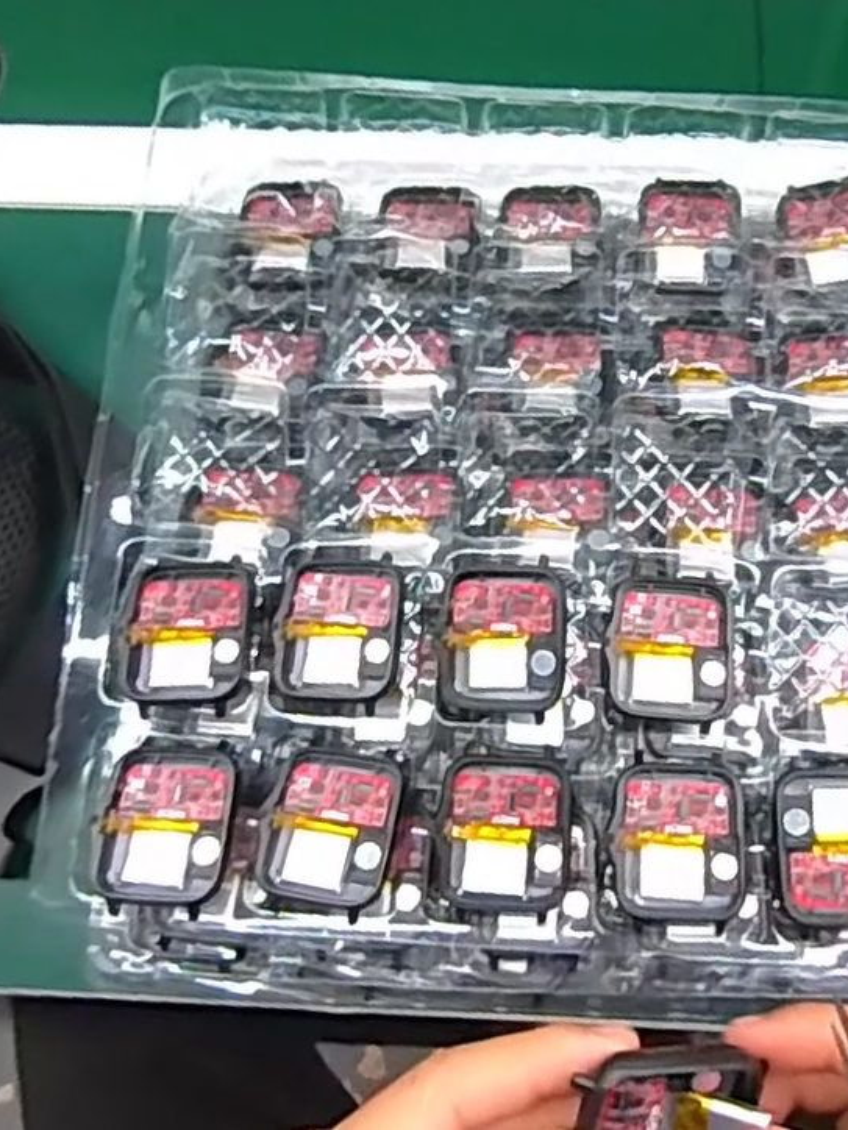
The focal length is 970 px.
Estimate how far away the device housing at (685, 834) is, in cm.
27.7
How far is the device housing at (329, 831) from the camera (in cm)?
28.0
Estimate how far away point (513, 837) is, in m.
0.28
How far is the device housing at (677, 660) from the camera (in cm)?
29.6
